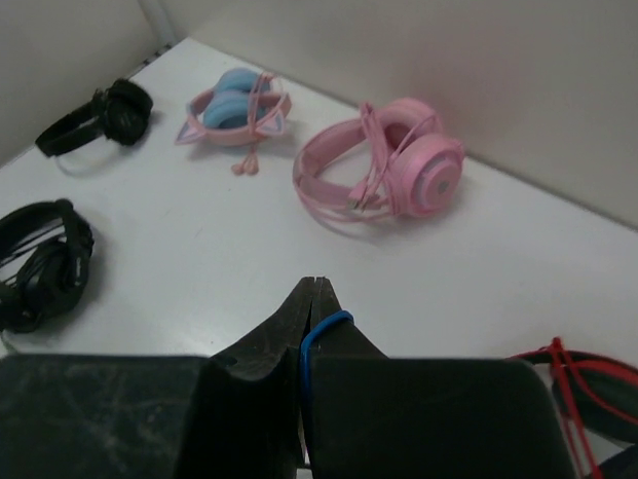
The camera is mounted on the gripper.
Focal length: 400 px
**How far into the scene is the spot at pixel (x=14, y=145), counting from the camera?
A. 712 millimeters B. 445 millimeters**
A. 712 millimeters

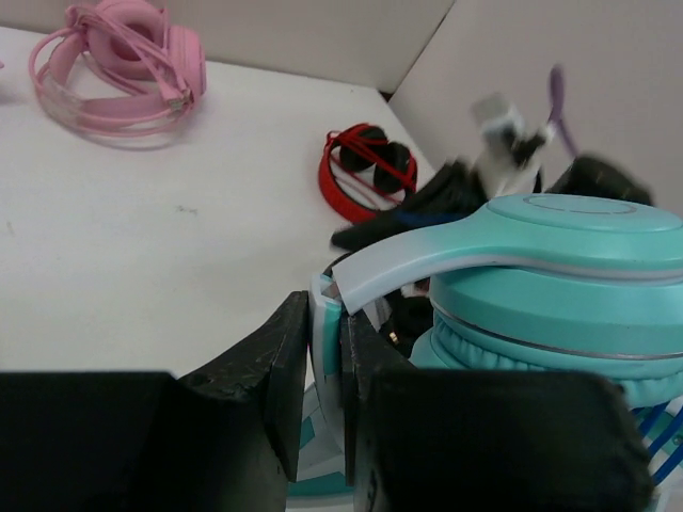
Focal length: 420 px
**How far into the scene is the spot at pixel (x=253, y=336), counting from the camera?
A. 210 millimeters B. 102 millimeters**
B. 102 millimeters

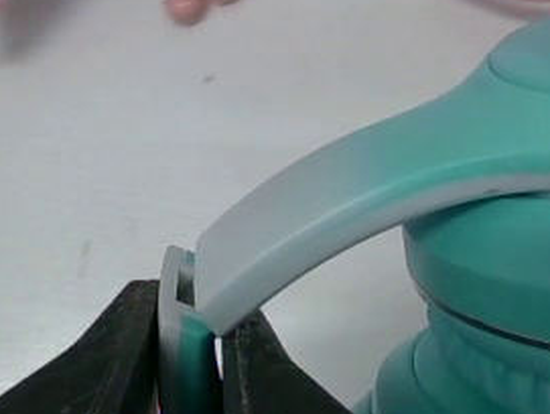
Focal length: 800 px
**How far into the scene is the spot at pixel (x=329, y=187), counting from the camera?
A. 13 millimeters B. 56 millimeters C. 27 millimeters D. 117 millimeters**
D. 117 millimeters

